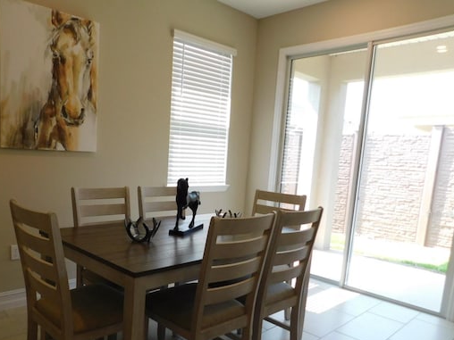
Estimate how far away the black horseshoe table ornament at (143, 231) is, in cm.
213.7
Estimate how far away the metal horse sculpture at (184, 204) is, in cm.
233.6
